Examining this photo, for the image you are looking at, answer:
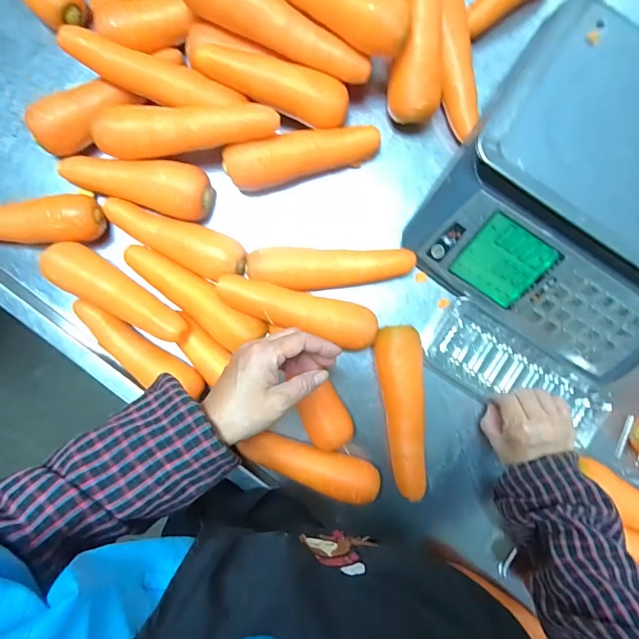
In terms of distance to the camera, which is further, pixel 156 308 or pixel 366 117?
pixel 366 117

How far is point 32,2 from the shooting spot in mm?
506

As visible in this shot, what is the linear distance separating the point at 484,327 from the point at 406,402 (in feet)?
0.474

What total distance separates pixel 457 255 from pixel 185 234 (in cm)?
32.0

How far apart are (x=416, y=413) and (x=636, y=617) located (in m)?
0.252

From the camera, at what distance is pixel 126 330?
0.482 metres

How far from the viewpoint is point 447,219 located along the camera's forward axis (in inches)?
19.28

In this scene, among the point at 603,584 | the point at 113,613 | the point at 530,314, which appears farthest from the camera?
the point at 530,314

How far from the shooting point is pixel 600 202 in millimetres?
446

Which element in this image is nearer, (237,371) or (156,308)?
(237,371)

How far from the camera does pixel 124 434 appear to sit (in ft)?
1.022

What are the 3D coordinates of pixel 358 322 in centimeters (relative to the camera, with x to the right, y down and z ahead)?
(4.5, 0.5, 48.2)

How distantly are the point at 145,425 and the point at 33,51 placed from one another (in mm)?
526

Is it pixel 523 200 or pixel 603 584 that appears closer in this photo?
pixel 603 584

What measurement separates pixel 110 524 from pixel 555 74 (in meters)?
0.586

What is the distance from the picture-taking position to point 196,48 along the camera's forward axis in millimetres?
466

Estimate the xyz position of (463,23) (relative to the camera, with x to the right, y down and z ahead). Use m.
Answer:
(0.169, -0.345, 0.505)

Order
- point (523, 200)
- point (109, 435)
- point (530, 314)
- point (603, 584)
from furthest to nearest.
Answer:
point (530, 314)
point (523, 200)
point (603, 584)
point (109, 435)

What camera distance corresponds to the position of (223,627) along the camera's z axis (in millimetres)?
187

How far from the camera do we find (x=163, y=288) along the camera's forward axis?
0.490 meters

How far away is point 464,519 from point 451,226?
0.384 metres

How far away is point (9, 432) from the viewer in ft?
4.983

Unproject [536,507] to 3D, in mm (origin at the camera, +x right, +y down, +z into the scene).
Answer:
(219, 190, 417)
